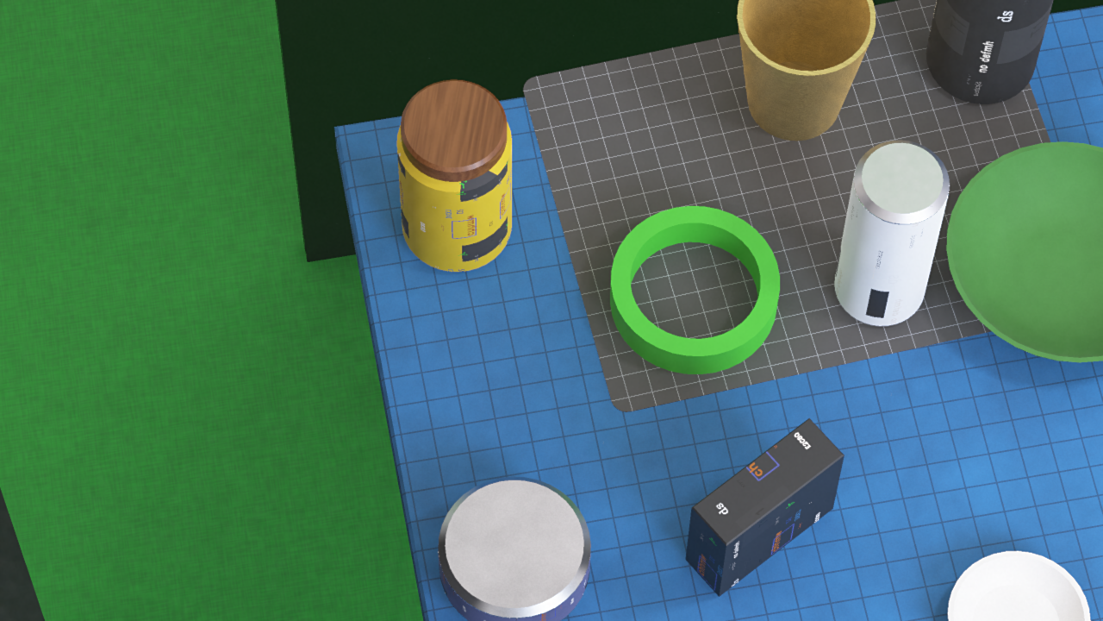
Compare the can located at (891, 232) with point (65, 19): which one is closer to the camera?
can located at (891, 232)

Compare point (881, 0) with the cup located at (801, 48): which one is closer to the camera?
cup located at (801, 48)

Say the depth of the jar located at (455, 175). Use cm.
188

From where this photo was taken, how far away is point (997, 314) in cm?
196

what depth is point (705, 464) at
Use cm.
193

